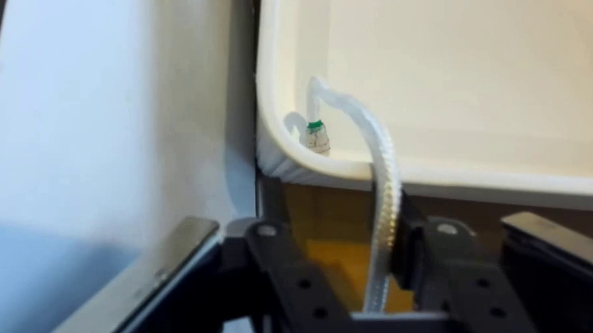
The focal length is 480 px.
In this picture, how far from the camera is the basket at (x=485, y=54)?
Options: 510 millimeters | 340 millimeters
340 millimeters
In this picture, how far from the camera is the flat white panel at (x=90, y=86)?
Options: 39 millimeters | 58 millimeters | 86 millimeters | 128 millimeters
128 millimeters
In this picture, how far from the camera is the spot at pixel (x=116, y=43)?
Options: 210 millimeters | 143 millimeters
143 millimeters
